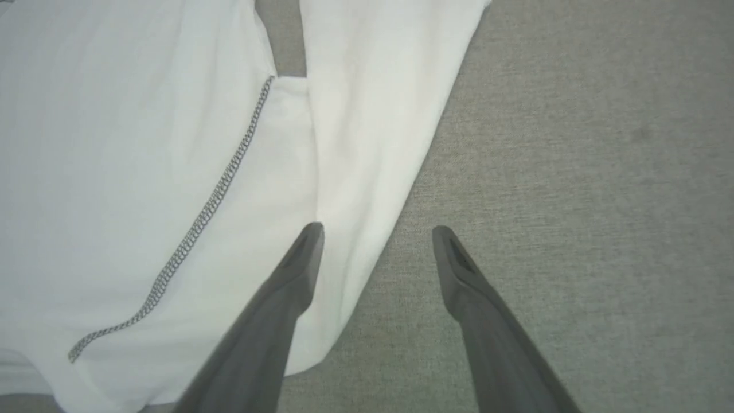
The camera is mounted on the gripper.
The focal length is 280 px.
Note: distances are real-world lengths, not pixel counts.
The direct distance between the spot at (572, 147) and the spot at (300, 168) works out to 13 centimeters.
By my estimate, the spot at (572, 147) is 13 centimeters from the camera.
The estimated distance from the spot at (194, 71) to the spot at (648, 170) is 25 centimeters.
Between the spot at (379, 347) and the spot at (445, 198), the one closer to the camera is the spot at (379, 347).
